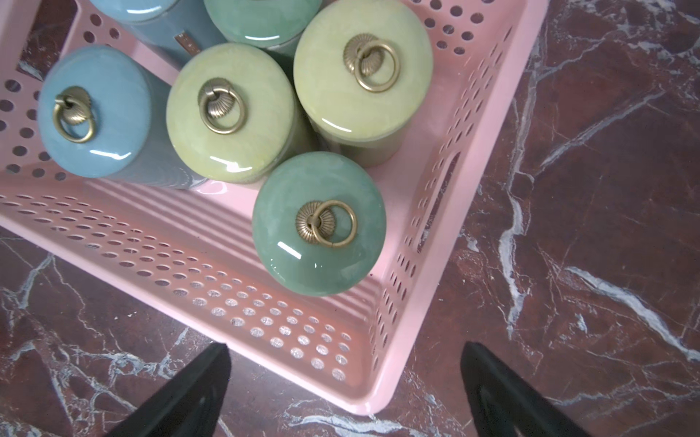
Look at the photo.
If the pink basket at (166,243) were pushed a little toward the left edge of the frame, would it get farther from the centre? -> yes
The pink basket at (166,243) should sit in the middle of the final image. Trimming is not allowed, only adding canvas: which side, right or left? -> left
